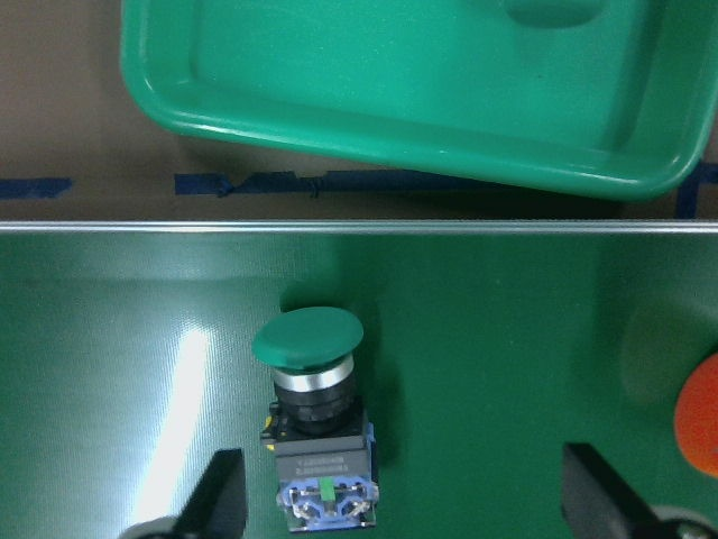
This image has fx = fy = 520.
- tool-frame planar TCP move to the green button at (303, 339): 3.2 centimetres to the left, 3.1 centimetres up
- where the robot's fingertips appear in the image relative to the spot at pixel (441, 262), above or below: below
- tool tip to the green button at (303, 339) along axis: 2.2 centimetres
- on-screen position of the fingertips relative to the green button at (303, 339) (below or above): below
